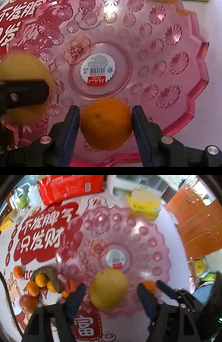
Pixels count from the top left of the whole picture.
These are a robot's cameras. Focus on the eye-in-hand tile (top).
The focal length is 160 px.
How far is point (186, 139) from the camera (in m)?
0.16
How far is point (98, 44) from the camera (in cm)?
26.1
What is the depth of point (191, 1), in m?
0.27
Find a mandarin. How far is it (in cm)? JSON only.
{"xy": [106, 125], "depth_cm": 9.7}
